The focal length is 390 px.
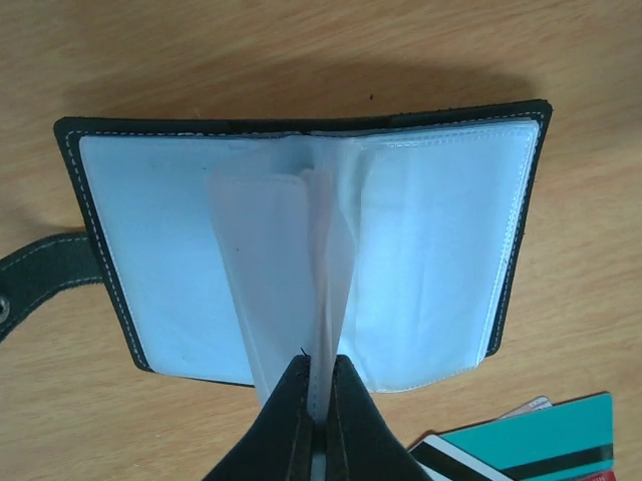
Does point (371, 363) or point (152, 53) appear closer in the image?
point (152, 53)

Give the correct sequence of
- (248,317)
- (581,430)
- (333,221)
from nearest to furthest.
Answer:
(333,221) → (248,317) → (581,430)

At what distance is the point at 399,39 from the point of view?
0.401ft

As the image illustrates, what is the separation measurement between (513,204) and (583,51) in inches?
2.15

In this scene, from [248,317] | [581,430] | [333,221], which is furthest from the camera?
[581,430]

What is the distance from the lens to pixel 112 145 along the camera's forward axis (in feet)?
0.417

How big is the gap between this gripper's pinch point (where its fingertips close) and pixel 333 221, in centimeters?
4.4

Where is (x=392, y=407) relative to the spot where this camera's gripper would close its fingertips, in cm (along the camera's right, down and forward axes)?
(3.4, 4.6, 8.8)

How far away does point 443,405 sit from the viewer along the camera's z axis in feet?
0.604

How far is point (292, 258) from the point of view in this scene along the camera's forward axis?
0.121m

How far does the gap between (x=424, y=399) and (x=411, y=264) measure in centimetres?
8.9

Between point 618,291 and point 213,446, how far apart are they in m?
0.195

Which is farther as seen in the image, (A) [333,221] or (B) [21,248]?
(B) [21,248]

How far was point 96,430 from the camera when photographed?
0.183 m

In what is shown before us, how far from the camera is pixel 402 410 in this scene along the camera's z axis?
18.4 centimetres

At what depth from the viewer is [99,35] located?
0.390ft

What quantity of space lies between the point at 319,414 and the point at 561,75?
5.09 inches

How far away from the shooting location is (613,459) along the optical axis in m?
0.202

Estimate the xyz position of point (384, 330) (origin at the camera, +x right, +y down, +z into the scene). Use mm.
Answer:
(23, 32, 137)

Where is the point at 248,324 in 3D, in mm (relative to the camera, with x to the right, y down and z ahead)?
(-25, 31, 140)

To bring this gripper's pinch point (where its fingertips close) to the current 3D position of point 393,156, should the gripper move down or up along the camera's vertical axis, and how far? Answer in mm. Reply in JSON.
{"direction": "up", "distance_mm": 57}

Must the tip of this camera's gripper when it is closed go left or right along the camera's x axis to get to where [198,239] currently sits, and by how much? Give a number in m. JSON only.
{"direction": "left", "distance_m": 0.041}

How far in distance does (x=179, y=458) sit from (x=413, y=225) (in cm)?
16.6

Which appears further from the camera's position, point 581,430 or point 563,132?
point 581,430

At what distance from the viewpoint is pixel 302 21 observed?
11.9cm

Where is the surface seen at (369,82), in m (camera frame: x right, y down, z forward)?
(0.017, -0.050, 0.127)

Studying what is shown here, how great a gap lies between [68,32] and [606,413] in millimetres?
271
